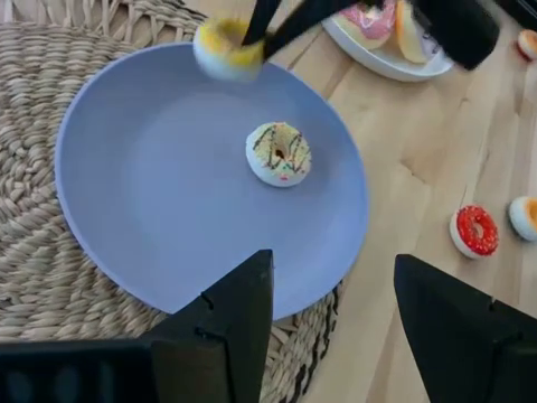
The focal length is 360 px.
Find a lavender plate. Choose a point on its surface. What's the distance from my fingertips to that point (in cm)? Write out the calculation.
Where the fingertips would meet: at (340, 268), depth ≈ 11.0 cm
Lavender plate: at (172, 211), depth ≈ 22.8 cm
Ahead = object depth - fingertip depth = 22.8 - 11.0 = 11.8 cm
Right of the fingertips ≈ -9.4 cm
Down from the fingertips ≈ -1.5 cm
Total distance = √(ahead² + right² + down²) = √(11.8² + (-9.4)² + (-1.5)²) = 15.2 cm
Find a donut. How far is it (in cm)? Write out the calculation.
Position in the image: (276, 144)
Opposite edges: (254, 130), (302, 178)
Size in the image = √((302 - 254)² + (178 - 130)²) = 68 px
True size ≈ 4.7 cm
Depth = focal length × true size / size in the image = 360 × 4.7 / 68 = 24.9 cm
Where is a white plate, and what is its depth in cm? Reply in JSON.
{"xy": [382, 61], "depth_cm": 35.3}
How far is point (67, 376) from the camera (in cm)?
3.5
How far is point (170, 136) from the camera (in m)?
0.246
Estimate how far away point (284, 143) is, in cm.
26.1
